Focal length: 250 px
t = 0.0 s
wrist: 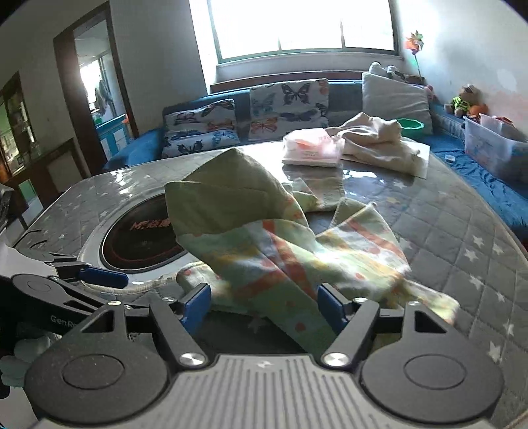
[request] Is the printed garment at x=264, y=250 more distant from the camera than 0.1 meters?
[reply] Yep
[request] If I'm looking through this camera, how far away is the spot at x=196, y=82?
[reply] 1.78 meters
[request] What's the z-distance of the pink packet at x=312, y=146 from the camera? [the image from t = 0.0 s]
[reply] 0.46 meters
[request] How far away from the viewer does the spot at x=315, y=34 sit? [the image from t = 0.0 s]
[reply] 2.03 meters
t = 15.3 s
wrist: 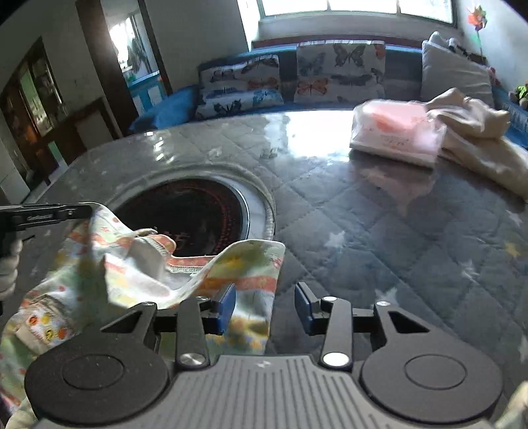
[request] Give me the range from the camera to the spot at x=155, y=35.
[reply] 1.45 meters
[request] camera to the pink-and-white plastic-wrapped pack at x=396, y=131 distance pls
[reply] 0.26 meters
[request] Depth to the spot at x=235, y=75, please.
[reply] 1.46 meters
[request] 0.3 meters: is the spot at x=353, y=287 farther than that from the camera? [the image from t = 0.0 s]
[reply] Nope
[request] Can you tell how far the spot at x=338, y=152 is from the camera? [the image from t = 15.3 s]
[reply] 0.31 meters
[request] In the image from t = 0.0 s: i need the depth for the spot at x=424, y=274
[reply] 0.23 meters
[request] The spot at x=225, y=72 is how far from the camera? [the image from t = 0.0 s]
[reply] 2.19 meters
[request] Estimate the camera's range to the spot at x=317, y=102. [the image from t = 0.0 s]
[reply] 1.64 meters
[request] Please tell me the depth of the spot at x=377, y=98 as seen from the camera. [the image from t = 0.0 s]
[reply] 1.53 meters
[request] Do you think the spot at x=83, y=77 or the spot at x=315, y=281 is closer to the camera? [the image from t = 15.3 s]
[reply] The spot at x=315, y=281
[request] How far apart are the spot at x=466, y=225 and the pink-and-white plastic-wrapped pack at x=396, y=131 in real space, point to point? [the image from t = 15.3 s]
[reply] 0.14 meters
